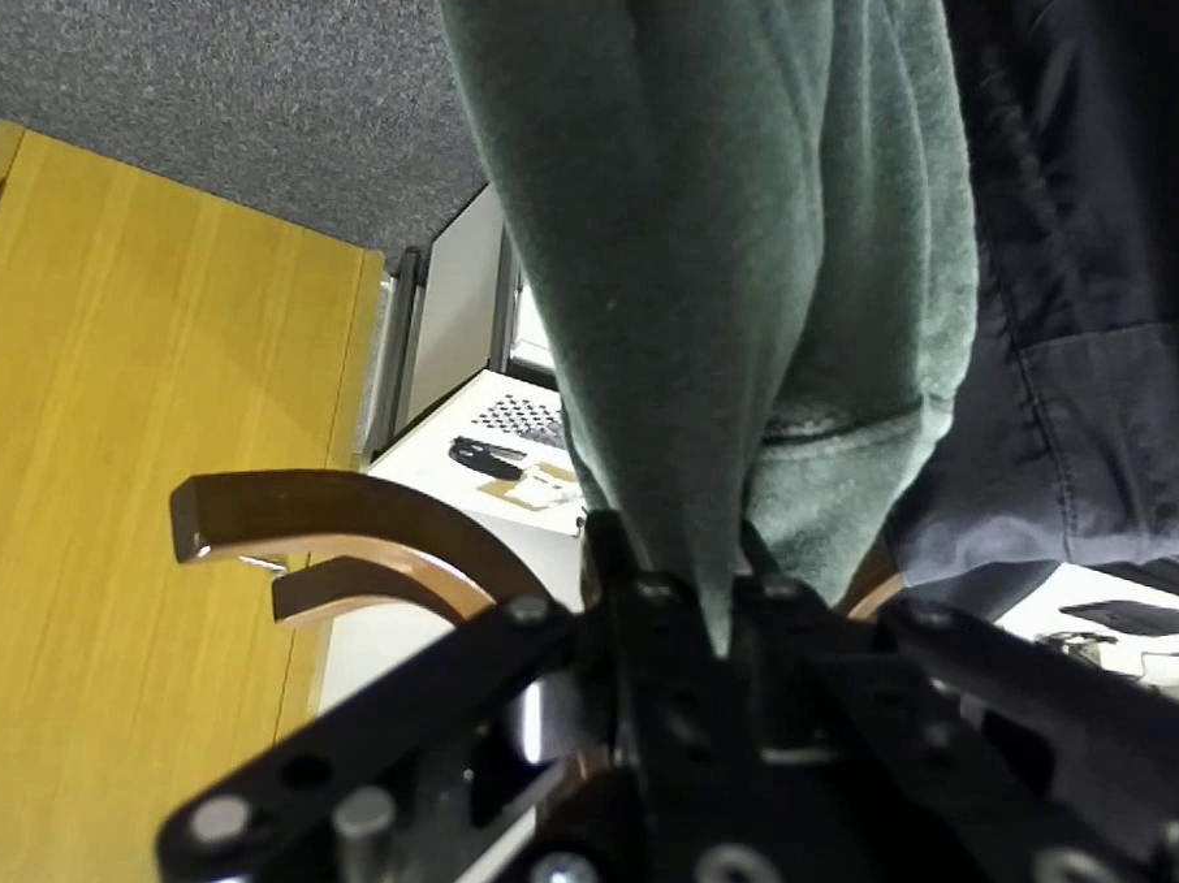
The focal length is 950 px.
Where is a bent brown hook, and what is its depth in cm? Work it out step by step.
Position in the image: (418, 555)
Endpoints: (174, 545), (506, 547)
Size in the image = √((506 - 174)² + (547 - 545)²) = 332 px
Actual size ≈ 8.0 cm
Depth = focal length × actual size / size in the image = 950 × 8.0 / 332 = 22.9 cm
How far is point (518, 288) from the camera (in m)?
1.748
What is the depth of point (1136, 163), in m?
0.243
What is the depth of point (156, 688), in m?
1.866
